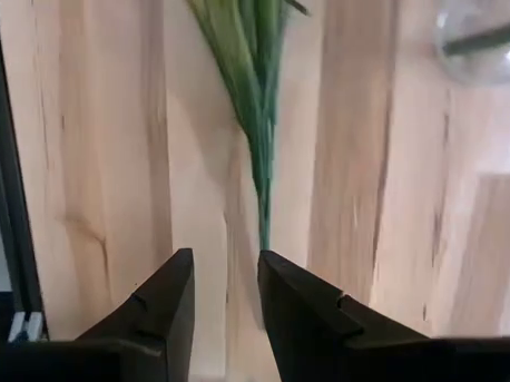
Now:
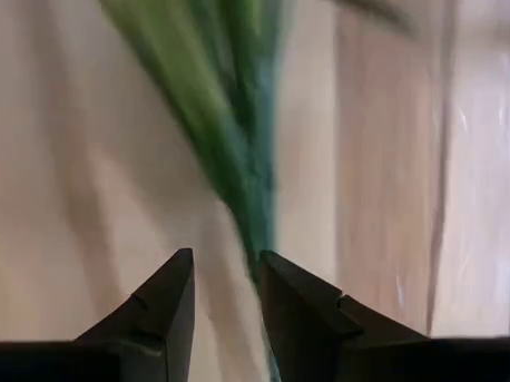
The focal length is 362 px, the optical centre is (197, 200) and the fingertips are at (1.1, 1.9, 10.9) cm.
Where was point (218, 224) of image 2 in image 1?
[239, 149]
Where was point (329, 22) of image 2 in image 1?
[318, 23]
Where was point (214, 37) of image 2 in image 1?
[249, 25]
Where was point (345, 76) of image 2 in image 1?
[327, 58]
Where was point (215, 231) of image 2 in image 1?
[237, 153]
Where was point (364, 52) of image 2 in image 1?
[339, 47]
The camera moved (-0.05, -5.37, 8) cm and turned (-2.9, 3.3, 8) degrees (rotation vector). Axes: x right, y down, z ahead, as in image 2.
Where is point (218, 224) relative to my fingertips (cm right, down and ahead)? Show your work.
Same point in image 1: (239, 149)
Lens distortion: small
Corrected for the turn = (239, 149) rotated by (2.9, -3.3, -8) degrees = (210, 127)
Shift in y = 127 - 224 = -97 px
Pixels from centre = 127 - 200 = -73 px
Depth = (focal length * move down - pixels from centre * move ahead) / shift = (362 * (-5.37) - (-73) * 8) / (-97) = (-1943.94 - (-584)) / (-97) = -1359.94 / (-97) = 14.0 cm
Right of the camera = (x - centre x) * depth / focal length = (218 - 197) * 14.0 / 362 = 0.8 cm
Down from the camera = (y - centre y) * depth / focal length = (224 - 200) * 14.0 / 362 = 0.9 cm
From the fingertips = (right, down, depth) - fingertips = (0.8, 0.9, 14.0) - (1.1, 1.9, 10.9) = (-0.3, -1.0, 3.1) cm
Between the fingers? no
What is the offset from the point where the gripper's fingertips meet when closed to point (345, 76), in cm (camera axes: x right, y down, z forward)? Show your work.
Same point in image 1: (327, 58)
Lens distortion: small
Corrected for the turn = (327, 58) rotated by (2.9, -3.3, -8) degrees = (284, 24)
Shift in x = 284 - 345 = -61 px
Pixels from centre = 284 - 197 = 87 px
Depth = (focal length * move right - pixels from centre * move ahead) / shift = (362 * (-0.05) - 87 * 8) / (-61) = (-18.1 - 696) / (-61) = -714.1 / (-61) = 11.7 cm
Right of the camera = (x - centre x) * depth / focal length = (345 - 197) * 11.7 / 362 = 4.8 cm
Down from the camera = (y - centre y) * depth / focal length = (76 - 200) * 11.7 / 362 = -4.0 cm
From the fingertips = (right, down, depth) - fingertips = (4.8, -4.0, 11.7) - (1.1, 1.9, 10.9) = (3.7, -5.9, 0.8) cm
Between the fingers? no
